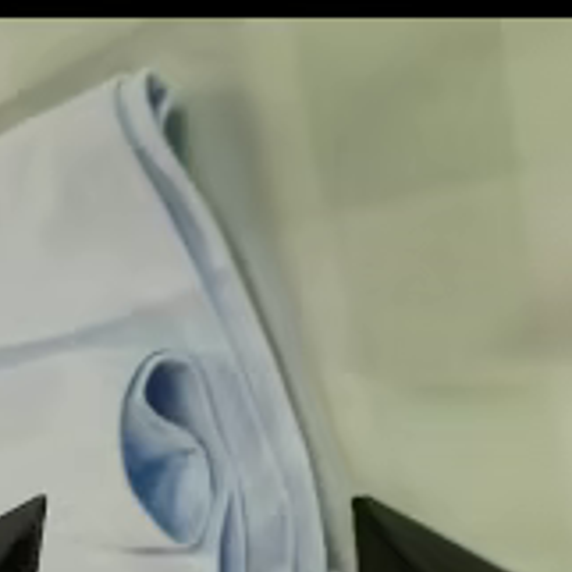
<question>how far away is the spot at pixel 101,392 from the camera in this shot
[A] 11.2 centimeters
[B] 24.0 centimeters</question>
<answer>B</answer>
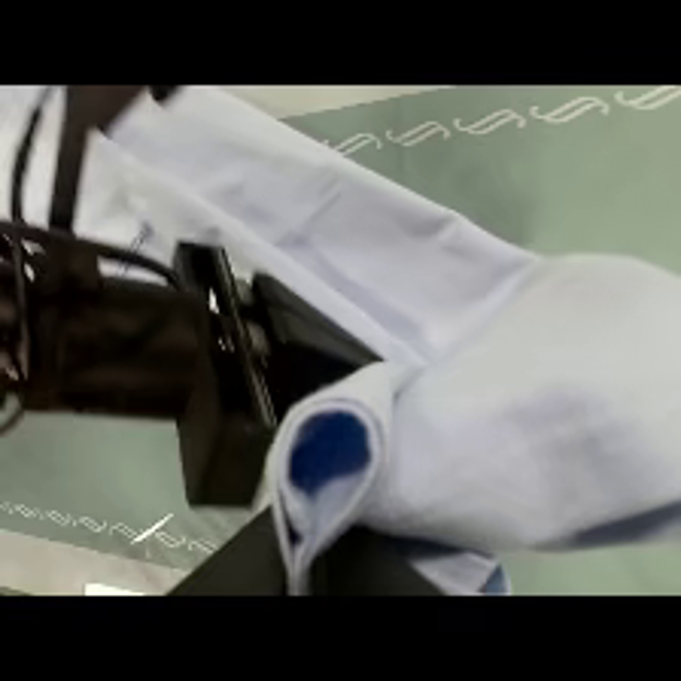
<question>how far away is the spot at pixel 539,129 from the camera in this shot
[A] 31.8 centimeters
[B] 12.3 centimeters
[C] 19.8 centimeters
[D] 7.6 centimeters</question>
<answer>A</answer>
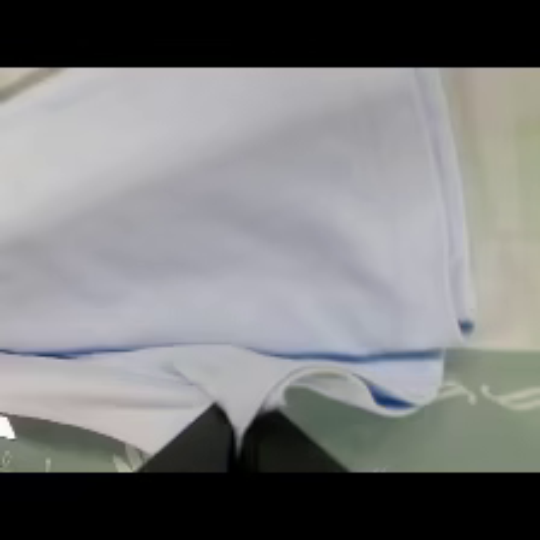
<question>how far away is the spot at pixel 370,85 from the camera in this shot
[A] 21.9 centimeters
[B] 10.3 centimeters
[C] 7.1 centimeters
[D] 15.0 centimeters</question>
<answer>A</answer>
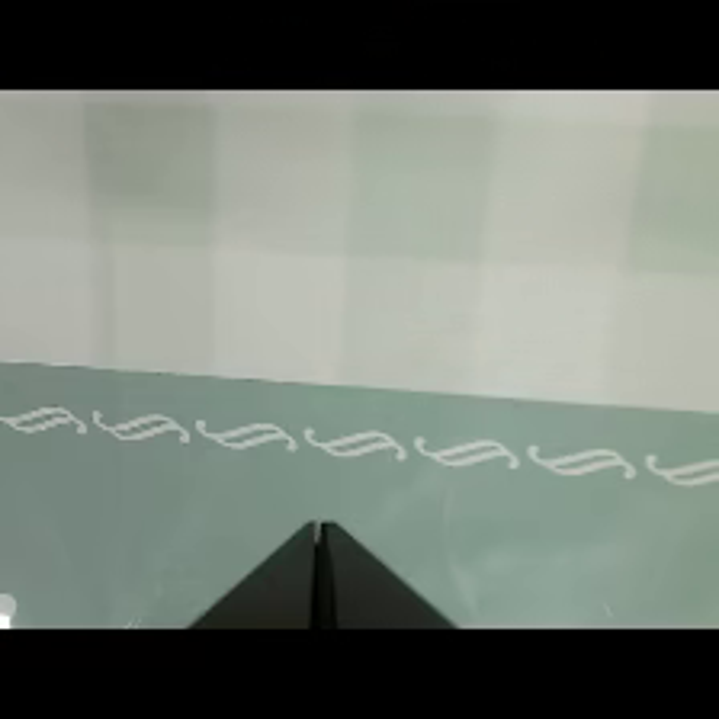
<question>how far away is the spot at pixel 386,595 from the camera in this shot
[A] 5.1 centimeters
[B] 14.5 centimeters
[C] 3.0 centimeters
[D] 8.6 centimeters</question>
<answer>B</answer>
